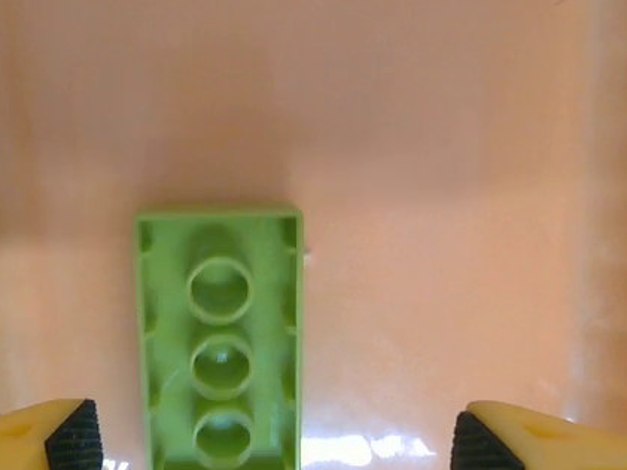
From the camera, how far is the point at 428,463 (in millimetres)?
146

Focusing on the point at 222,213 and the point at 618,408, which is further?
the point at 618,408

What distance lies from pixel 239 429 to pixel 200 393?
1.2 cm

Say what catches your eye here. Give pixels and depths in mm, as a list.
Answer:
- lime green lego [221,359]: 122 mm

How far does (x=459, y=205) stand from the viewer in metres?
0.130

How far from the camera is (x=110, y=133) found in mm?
113

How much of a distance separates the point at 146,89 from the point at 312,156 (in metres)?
0.036

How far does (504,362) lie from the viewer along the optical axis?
14.2 centimetres

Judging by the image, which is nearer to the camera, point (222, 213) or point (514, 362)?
point (222, 213)

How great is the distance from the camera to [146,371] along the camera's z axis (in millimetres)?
117

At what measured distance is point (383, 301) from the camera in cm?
13.3

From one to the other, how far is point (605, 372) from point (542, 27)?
0.269 ft

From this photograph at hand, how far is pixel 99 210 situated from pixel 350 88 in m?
0.057

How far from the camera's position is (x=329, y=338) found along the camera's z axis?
0.133m

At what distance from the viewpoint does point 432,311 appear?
13.6cm

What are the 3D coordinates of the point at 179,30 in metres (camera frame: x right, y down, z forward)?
(-0.026, -0.040, 0.110)

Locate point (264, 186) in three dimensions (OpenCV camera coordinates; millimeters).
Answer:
(-10, -10, 121)
